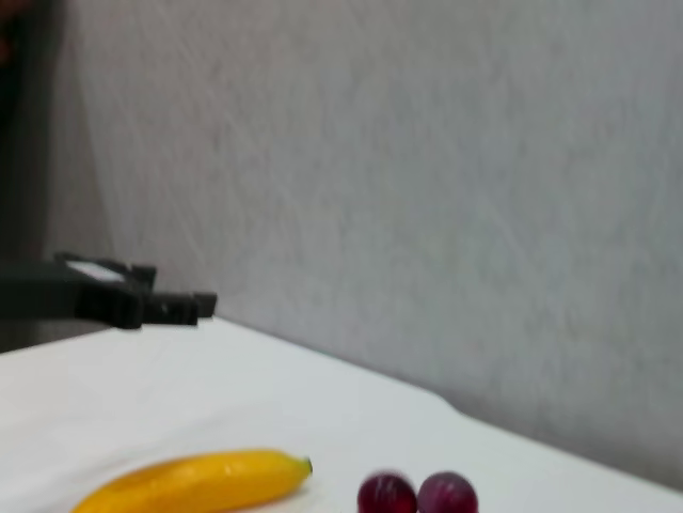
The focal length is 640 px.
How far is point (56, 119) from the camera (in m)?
1.114
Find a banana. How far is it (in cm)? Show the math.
Location: (197, 481)
Edges: (96, 489), (308, 477)
Size in the image = √((308 - 96)² + (489 - 477)²) = 212 px
Real size ≈ 14.4 cm
Depth = focal length × real size / size in the image = 640 × 14.4 / 212 = 43.5 cm
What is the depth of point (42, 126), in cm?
114.8
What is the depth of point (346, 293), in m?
0.751
